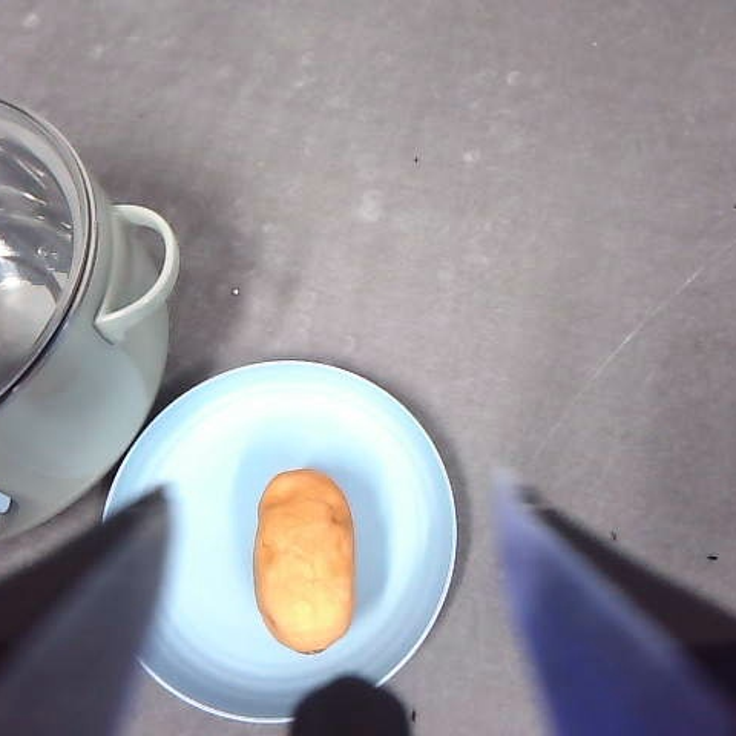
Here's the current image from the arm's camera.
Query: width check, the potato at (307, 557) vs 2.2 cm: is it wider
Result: yes
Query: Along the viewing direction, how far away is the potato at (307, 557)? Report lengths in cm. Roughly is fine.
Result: 35 cm
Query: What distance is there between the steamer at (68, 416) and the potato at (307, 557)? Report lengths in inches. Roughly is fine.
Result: 5 in
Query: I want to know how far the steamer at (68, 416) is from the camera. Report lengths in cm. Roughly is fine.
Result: 34 cm
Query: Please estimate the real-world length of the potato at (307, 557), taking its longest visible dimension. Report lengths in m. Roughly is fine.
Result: 0.09 m
